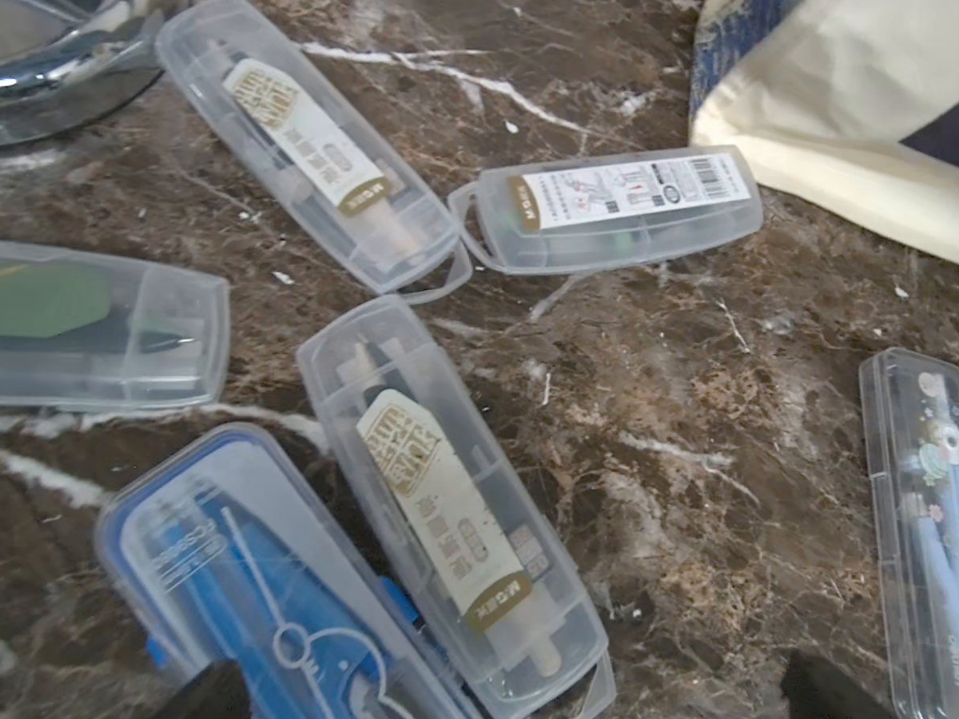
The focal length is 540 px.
The side-to-side move that centers the gripper on the frosted plastic compass case @ (954, 657) is 0.156 m right.
Counting only the direction the gripper points, the frosted plastic compass case @ (954, 657) is ahead of the jaw tips by 0.066 m.
